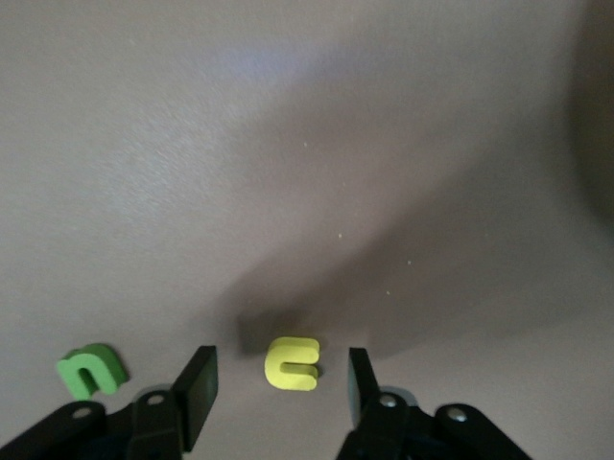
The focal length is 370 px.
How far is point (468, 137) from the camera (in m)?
0.147
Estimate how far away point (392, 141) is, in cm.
14.8
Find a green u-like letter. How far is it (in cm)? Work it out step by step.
Position in the image: (92, 368)
Edge pixels: (66, 384), (118, 359)
Span in the image = √((118 - 66)² + (384 - 359)²) = 58 px
Actual span ≈ 2.6 cm
Distance from the camera = focal length · actual span / span in the image = 370 · 2.6 / 58 = 16.6 cm
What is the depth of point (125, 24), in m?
0.140
